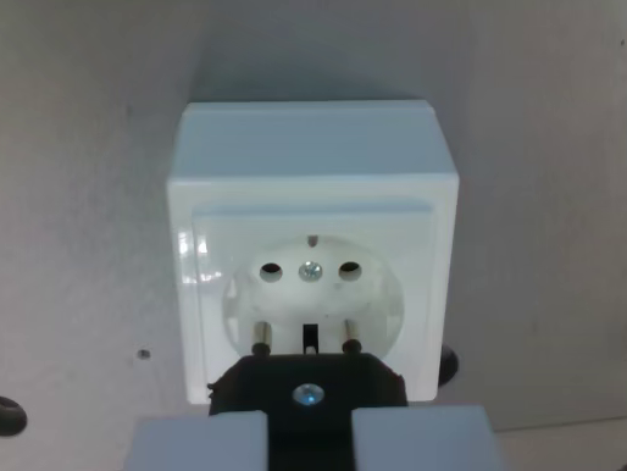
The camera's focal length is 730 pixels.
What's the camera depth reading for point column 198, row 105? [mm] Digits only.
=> 191
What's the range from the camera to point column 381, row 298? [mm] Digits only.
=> 181
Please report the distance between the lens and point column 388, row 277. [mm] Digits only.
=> 174
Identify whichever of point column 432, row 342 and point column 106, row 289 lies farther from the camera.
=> point column 106, row 289
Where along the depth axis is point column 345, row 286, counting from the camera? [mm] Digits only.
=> 186
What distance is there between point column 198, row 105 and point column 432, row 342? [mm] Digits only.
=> 84
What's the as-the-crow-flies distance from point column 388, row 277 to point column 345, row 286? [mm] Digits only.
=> 16
